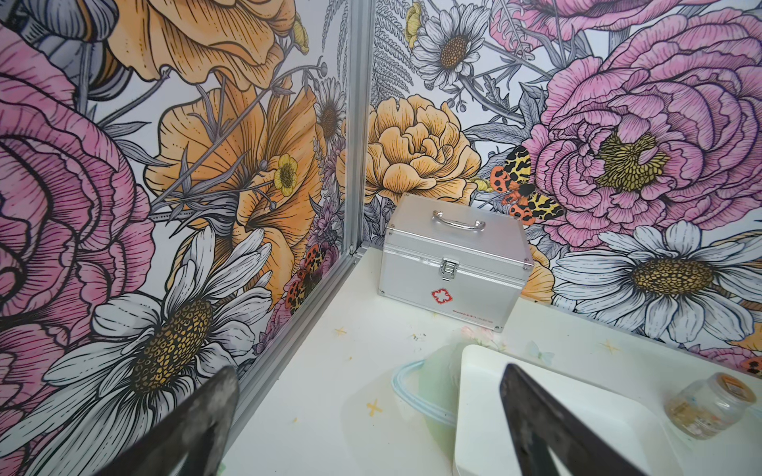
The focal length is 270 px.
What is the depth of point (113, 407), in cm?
27.0
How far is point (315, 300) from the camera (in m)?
0.601
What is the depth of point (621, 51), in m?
0.390
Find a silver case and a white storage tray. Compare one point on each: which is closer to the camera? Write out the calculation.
Silver case: pixel (490, 255), depth ~ 44.8 cm
White storage tray: pixel (620, 420), depth ~ 40.2 cm
Comparison: 40.2 < 44.8
Answer: white storage tray
